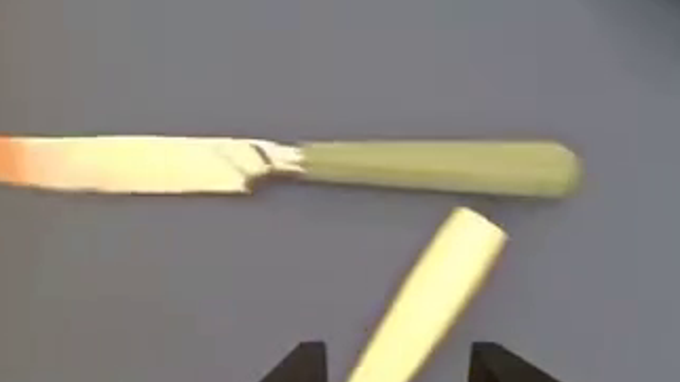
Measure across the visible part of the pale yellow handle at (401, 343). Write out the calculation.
True size ~ 1.9 cm
Opposite edges: (377, 328), (427, 360)
Size in pixels = sqrt((427 - 377)**2 + (360 - 328)**2) = 59 px
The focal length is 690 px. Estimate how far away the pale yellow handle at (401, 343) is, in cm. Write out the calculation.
Depth = focal length * true size / size in pixels = 690 * 1.9 / 59 = 22.2 cm
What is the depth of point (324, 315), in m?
0.233
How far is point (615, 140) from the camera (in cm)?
24.2
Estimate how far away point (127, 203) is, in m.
0.234
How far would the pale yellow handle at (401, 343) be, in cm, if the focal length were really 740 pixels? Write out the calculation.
Depth = focal length * true size / size in pixels = 740 * 1.9 / 59 = 23.8 cm
